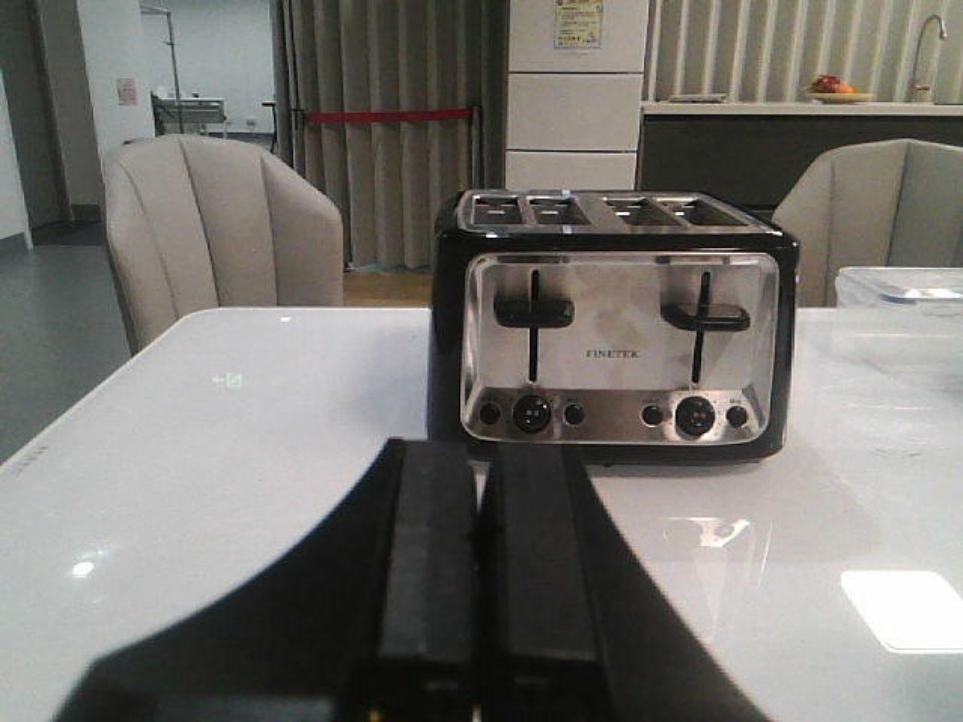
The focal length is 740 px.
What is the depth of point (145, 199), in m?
1.354
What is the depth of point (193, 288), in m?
1.437
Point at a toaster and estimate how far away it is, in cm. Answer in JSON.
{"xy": [617, 324], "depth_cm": 50.7}
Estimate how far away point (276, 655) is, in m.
0.064
